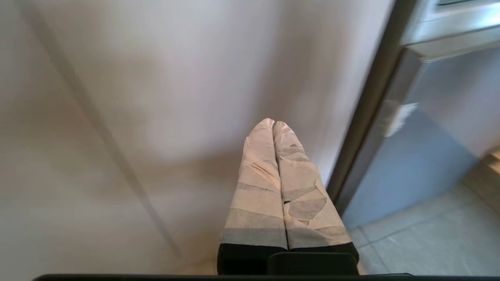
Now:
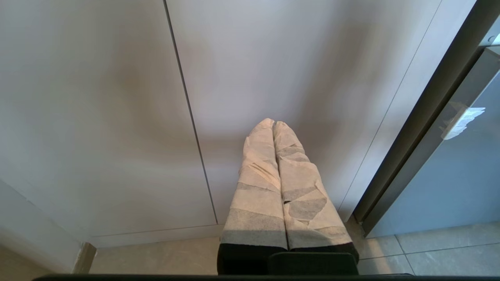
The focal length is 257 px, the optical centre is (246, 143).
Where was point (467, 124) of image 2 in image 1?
[404, 120]
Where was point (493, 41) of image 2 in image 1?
[411, 40]
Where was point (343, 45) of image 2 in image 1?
[270, 60]
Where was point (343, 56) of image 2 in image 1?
[273, 71]
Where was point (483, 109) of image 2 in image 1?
[415, 104]
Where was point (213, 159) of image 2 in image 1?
[156, 197]
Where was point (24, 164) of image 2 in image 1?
out of view
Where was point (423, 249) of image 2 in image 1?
[385, 234]
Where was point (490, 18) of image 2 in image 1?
[404, 19]
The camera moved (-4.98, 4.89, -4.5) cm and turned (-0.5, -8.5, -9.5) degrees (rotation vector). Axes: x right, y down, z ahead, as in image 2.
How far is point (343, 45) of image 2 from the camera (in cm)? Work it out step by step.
In image 1: (270, 60)
Lens distortion: small
Without the rotation = (270, 60) rotated by (0.5, 8.5, 9.5) degrees = (323, 64)
Disparity in x = 323 - 343 = -20 px
Pixels from centre = 323 - 246 = 77 px
Depth = (focal length * move right - pixels from centre * move ahead) / disparity = (257 * (-4.98) - 77 * (-4.5)) / (-20) = (-1279.86 - (-346.5)) / (-20) = -933.36 / (-20) = 46.7 cm
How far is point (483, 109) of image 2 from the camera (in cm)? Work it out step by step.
In image 1: (415, 104)
Lens distortion: small
Without the rotation = (415, 104) rotated by (0.5, 8.5, 9.5) degrees = (481, 132)
Disparity in y = 132 - 109 = 23 px
Pixels from centre = 132 - 143 = -11 px
Depth = (focal length * move down - pixels from centre * move ahead) / disparity = (257 * 4.89 - (-11) * (-4.5)) / 23 = (1256.73 - 49.5) / 23 = 1207.23 / 23 = 52.5 cm
